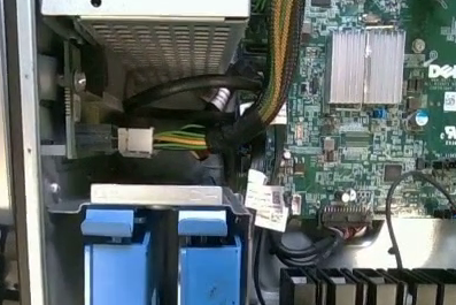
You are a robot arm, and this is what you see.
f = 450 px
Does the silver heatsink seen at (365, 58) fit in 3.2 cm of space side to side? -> No
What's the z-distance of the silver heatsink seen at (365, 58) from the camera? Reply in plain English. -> Somewhere near 27.1 cm.
